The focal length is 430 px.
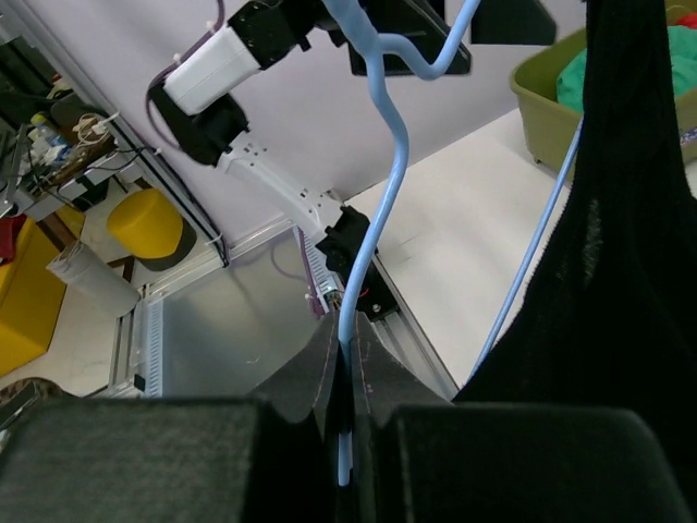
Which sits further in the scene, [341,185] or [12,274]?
[12,274]

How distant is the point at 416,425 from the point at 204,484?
0.016 metres

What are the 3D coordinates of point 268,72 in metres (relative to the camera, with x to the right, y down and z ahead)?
(-0.152, -0.364, 0.790)

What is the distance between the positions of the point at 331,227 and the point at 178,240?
6.234ft

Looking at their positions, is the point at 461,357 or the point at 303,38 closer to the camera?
the point at 303,38

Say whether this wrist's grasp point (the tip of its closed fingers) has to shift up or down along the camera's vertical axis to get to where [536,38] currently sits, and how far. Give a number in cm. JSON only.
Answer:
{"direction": "up", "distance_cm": 18.5}

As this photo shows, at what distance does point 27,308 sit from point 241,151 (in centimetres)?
237.3

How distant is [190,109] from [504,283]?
0.511 metres

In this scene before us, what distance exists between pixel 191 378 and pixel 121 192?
9.927ft

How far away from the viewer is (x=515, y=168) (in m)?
0.820

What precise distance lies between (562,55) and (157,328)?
0.950 metres

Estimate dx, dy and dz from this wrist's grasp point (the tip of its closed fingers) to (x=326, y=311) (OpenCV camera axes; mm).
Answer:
(-41, 61, 611)

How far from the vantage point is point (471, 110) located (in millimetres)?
990

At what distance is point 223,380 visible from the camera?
2.435 feet

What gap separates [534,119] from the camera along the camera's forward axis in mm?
706

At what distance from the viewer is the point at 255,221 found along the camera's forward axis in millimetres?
984

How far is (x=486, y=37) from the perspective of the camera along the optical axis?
0.336 metres

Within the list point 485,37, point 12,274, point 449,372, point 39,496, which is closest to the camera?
point 39,496

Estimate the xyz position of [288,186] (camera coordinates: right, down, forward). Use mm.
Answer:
(-91, -118, 625)

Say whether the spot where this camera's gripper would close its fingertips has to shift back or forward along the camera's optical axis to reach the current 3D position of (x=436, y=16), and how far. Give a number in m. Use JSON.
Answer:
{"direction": "forward", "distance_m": 0.110}

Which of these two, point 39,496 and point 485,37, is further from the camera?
point 485,37

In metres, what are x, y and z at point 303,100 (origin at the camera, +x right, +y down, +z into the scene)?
(-0.093, -0.332, 0.846)

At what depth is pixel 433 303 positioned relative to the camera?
0.686 m

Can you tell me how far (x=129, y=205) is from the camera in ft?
7.482

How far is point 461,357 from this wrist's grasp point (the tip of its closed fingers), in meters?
0.497

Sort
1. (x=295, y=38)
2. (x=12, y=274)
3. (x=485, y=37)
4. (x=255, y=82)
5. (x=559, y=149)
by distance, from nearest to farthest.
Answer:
1. (x=485, y=37)
2. (x=295, y=38)
3. (x=559, y=149)
4. (x=255, y=82)
5. (x=12, y=274)

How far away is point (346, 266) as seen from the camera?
0.683 metres
